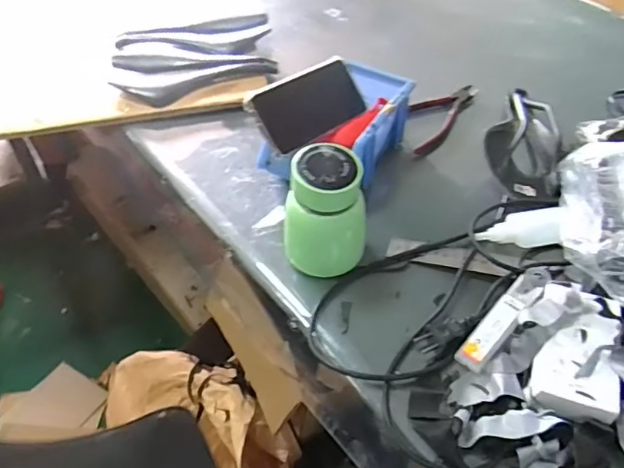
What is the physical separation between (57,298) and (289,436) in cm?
92.1

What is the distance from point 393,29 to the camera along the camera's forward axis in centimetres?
118.1

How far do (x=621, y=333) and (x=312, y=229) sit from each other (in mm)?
295

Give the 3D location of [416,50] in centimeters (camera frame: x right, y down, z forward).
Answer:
(22.2, -38.9, 115.7)

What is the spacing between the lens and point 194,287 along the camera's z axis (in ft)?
4.517

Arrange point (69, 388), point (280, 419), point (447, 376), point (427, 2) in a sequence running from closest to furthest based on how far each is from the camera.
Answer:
point (447, 376), point (280, 419), point (427, 2), point (69, 388)

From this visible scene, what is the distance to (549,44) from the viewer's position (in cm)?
94.5

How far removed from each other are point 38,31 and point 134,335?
77.3 cm

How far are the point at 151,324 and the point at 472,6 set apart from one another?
1101 mm

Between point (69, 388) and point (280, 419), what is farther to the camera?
point (69, 388)

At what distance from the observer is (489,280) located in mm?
532

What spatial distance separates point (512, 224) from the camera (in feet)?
1.907

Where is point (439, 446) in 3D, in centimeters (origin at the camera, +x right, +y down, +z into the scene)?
(10.1, 17.0, 41.1)

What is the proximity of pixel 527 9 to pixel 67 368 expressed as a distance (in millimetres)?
1323

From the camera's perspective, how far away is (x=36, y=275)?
1606 mm

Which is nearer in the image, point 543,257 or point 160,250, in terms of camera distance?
point 543,257

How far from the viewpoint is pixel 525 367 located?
18.51 inches

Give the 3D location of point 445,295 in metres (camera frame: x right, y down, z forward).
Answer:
(0.133, 0.062, 0.524)

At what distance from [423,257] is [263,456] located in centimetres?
61.8

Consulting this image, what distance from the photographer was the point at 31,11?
1.205m

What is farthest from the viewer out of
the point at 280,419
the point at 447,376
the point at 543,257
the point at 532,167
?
the point at 280,419

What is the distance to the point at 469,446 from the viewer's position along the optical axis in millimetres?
422

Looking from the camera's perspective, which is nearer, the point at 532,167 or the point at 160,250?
the point at 532,167
